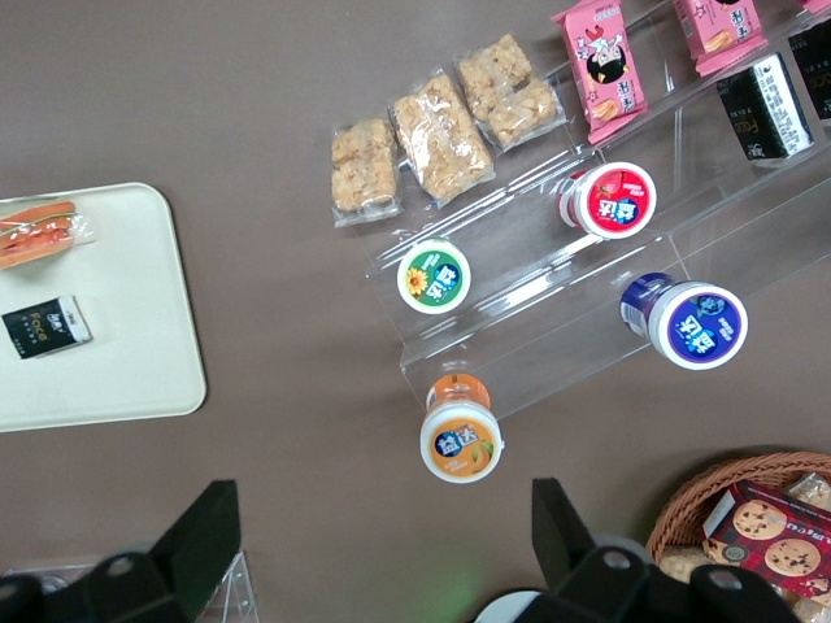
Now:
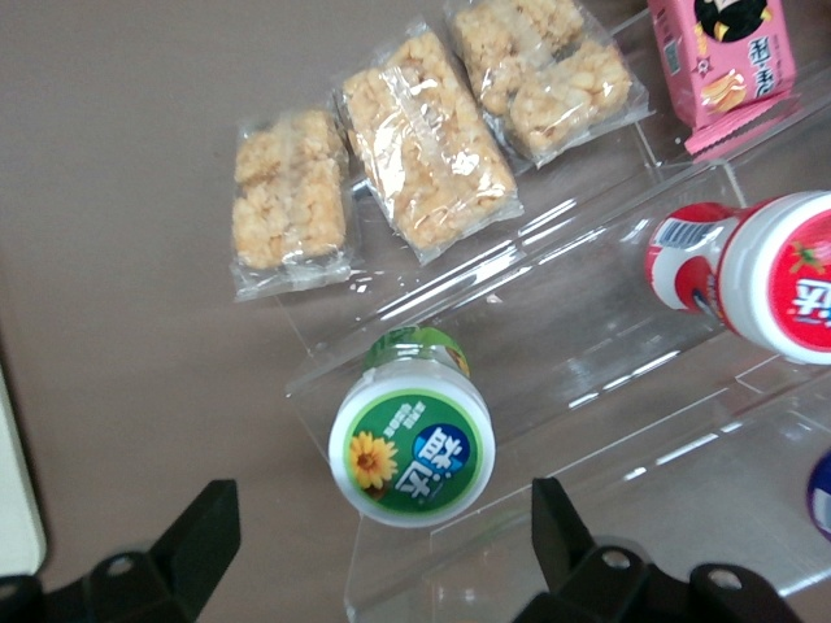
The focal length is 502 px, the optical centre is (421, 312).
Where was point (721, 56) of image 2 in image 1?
[602, 90]
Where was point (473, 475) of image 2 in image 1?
[460, 289]
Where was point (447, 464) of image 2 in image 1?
[449, 282]
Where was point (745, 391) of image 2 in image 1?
hidden
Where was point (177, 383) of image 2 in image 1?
[288, 285]
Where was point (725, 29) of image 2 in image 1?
[603, 76]
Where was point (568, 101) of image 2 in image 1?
[520, 115]
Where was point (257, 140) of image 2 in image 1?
[344, 136]
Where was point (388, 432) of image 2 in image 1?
[424, 268]
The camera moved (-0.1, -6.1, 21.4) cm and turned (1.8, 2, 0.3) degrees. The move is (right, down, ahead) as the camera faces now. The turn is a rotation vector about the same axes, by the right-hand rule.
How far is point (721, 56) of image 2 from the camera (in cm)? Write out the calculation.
In image 1: (602, 90)
Lens distortion: small
Corrected for the turn = (602, 90) rotated by (-1.8, -2, -0.3) degrees = (579, 110)
Disparity in x = 579 - 721 = -142 px
Pixels from centre = 579 - 421 = 158 px
Depth = (focal length × move right - pixels from centre × move ahead) / disparity = (502 × (-0.1) - 158 × 21.4) / (-142) = (-50.2 - 3381.2) / (-142) = -3431.4 / (-142) = 24.2 cm
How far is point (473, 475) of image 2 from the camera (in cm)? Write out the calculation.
In image 1: (460, 289)
Lens distortion: small
Corrected for the turn = (460, 289) rotated by (-1.8, -2, -0.3) degrees = (442, 305)
Disparity in y = 305 - 475 = -170 px
Pixels from centre = 305 - 312 = -7 px
Depth = (focal length × move down - pixels from centre × move ahead) / disparity = (502 × (-6.1) - (-7) × 21.4) / (-170) = (-3062.2 - (-149.8)) / (-170) = -2912.4 / (-170) = 17.1 cm
